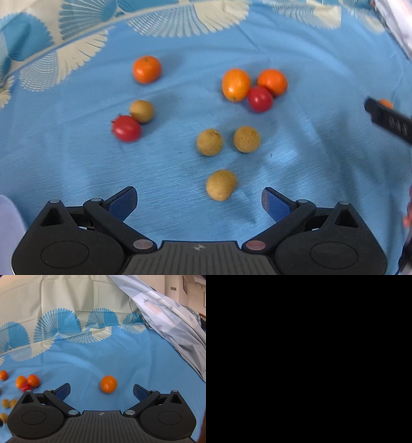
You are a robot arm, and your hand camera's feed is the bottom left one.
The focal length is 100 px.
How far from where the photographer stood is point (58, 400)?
7.1 centimetres

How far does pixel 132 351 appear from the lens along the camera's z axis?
343 millimetres

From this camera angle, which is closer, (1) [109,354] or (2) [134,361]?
(2) [134,361]

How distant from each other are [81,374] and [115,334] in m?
0.306

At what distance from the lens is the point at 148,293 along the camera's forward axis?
16.54 inches

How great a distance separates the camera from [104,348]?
35.2 centimetres

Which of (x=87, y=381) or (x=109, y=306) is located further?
(x=109, y=306)

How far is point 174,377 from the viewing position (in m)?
0.228

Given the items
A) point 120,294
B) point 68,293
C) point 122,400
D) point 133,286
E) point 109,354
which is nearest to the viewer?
point 122,400

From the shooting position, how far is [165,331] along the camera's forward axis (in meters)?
0.463

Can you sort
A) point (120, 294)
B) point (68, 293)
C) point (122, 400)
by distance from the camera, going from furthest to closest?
point (120, 294) > point (68, 293) > point (122, 400)

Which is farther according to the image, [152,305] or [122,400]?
[152,305]

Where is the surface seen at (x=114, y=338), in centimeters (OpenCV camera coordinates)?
(5.7, -10.8, 43.0)

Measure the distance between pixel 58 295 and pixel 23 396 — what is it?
0.499 m

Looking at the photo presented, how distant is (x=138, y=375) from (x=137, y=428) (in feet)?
0.649

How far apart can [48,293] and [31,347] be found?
28.7cm

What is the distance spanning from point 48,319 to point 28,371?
29.2cm

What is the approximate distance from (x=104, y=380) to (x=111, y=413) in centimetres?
13.8

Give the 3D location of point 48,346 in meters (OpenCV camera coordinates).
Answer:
(-0.224, -0.063, 0.358)

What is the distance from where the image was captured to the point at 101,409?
16.3 centimetres

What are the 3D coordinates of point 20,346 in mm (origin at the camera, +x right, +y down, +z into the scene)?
(-416, -76, 355)

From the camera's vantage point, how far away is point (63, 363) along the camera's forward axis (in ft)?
0.904

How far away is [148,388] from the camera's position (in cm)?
19.9
